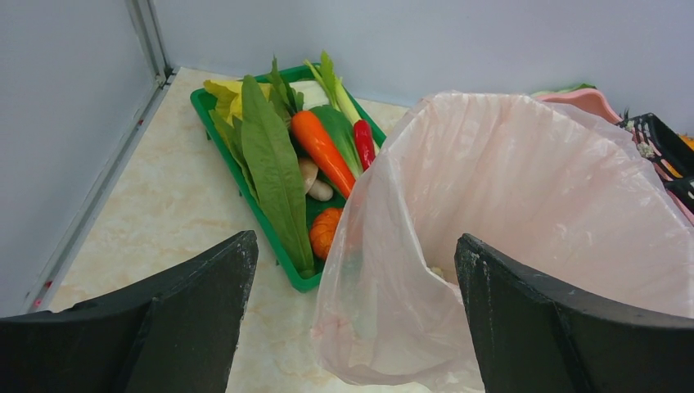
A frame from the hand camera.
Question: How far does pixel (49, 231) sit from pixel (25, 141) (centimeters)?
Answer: Just about 12.8 centimeters.

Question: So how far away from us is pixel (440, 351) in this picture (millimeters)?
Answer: 212 millimeters, roughly.

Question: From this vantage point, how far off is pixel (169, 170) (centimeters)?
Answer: Pixel (169, 170) sits about 53.5 centimeters away.

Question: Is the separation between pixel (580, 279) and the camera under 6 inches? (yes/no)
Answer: no

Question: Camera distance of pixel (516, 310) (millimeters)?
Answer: It's about 92 millimeters away.

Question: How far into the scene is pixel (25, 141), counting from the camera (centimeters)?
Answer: Approximately 41.8 centimeters.

